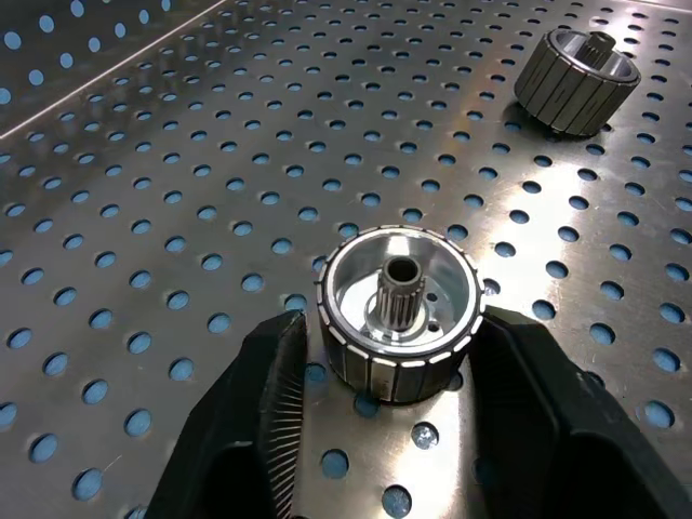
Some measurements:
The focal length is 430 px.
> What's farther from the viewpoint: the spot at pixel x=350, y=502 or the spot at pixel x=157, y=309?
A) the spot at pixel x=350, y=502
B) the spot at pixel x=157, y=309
B) the spot at pixel x=157, y=309
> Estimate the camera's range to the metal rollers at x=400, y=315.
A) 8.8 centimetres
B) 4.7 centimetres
A) 8.8 centimetres
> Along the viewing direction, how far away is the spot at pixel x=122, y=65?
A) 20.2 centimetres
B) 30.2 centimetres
A) 20.2 centimetres
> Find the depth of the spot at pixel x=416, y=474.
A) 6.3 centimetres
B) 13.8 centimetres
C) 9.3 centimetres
C) 9.3 centimetres
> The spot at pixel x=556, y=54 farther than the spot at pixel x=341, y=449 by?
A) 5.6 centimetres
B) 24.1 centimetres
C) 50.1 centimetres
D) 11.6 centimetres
A) 5.6 centimetres
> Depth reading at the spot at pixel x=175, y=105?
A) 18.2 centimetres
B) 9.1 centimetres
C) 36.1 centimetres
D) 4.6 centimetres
A) 18.2 centimetres
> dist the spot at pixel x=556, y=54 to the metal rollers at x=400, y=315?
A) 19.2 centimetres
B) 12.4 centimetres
B) 12.4 centimetres
